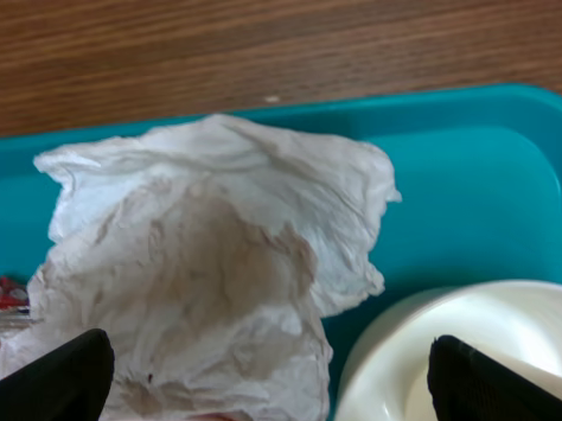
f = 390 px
Operator: Dragging the white dish at pixel (549, 337) to the right in the image: away from the centre or toward the centre? Return JSON.
Robot: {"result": "away from the centre"}
Operator: Would you be wrong to say the white dish at pixel (549, 337) is in neither the centre nor the left of the picture? Return JSON.
Robot: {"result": "no"}
Operator: Moving the teal tray at pixel (512, 212) which way, left or right, would make it less off-centre in the picture? Return JSON.
Robot: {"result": "left"}
